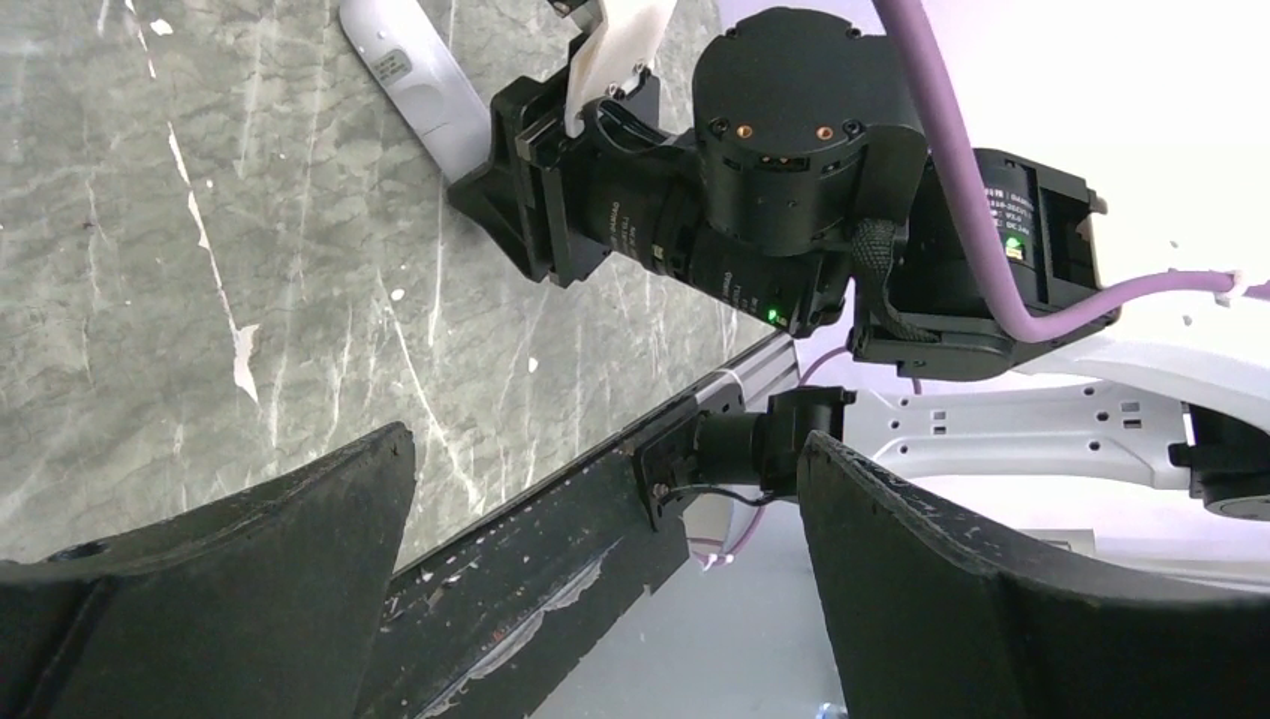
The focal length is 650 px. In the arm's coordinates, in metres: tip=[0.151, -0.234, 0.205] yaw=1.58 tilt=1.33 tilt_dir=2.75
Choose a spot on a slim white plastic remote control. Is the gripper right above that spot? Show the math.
Slim white plastic remote control: pixel (390, 30)
Going straight down, the gripper lands at: (200, 461)
Error right in the image ≈ 0.042 m
Error up in the image ≈ 0.215 m
Image right, in the arm's axes = (cos(yaw), sin(yaw)) = (cos(1.58), sin(1.58)) = (-0.009, 1.000)
Image up, in the arm's axes = (-sin(yaw), cos(yaw)) = (-1.000, -0.009)
Move = error right × image right + error up × image up = 0.042 × (-0.009, 1.000) + 0.215 × (-1.000, -0.009) = (-0.215, 0.040) m
Goal = tip + move = (0.151, -0.234) + (-0.215, 0.040) = (-0.064, -0.194) m
Length of the move = √((-0.215)² + 0.040²) = 0.219 m
Lined up (within 0.02 m)? 0.219 ≥ 0.02, so no
